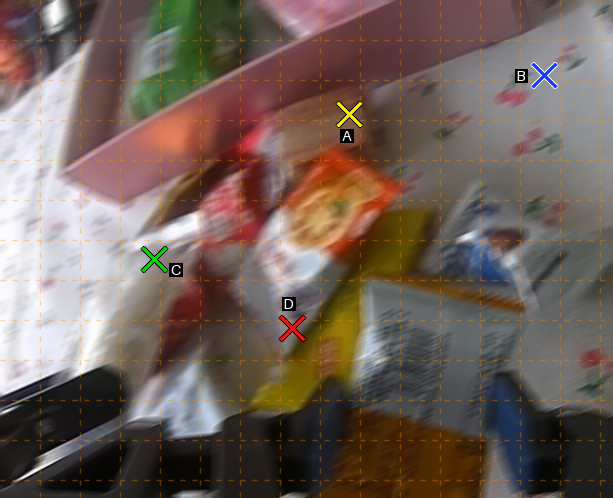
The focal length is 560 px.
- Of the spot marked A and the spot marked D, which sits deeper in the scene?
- The spot marked A.
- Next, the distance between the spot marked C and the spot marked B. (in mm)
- About 176 millimeters.
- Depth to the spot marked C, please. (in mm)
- About 220 millimeters.
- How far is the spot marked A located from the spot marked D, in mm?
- About 94 millimeters.
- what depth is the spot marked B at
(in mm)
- About 213 millimeters.
